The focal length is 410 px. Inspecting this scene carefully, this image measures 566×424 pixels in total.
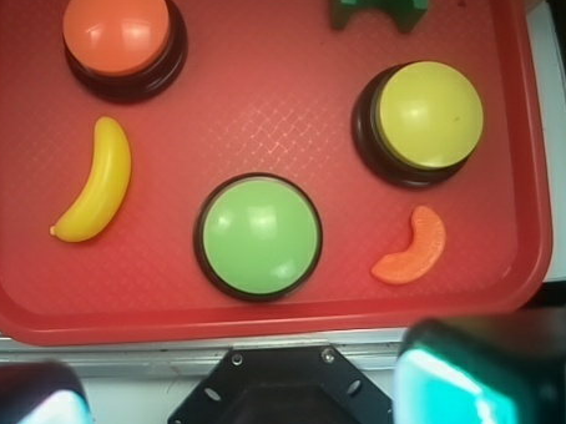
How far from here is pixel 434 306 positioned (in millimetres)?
291

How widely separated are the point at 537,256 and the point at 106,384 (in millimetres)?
324

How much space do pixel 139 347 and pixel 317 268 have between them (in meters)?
0.142

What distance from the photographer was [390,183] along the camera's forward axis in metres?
0.304

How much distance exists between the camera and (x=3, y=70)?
292mm

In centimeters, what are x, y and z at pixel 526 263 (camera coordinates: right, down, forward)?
(17.6, 3.7, 30.0)

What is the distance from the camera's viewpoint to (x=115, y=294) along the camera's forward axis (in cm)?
28.1

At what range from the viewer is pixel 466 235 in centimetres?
30.6

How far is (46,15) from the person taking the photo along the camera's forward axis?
29.9 cm

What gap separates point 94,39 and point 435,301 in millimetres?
294

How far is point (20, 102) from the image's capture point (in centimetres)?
29.0

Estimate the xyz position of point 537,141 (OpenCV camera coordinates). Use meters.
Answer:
(0.181, -0.050, 0.299)

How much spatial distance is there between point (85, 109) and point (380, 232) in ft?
0.767

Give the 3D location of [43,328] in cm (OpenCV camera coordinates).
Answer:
(-16.6, 8.0, 26.4)

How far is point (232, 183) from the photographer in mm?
270

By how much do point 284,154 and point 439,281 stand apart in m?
0.145

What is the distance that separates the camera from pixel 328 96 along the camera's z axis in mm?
307

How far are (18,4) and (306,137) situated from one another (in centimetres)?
24.7
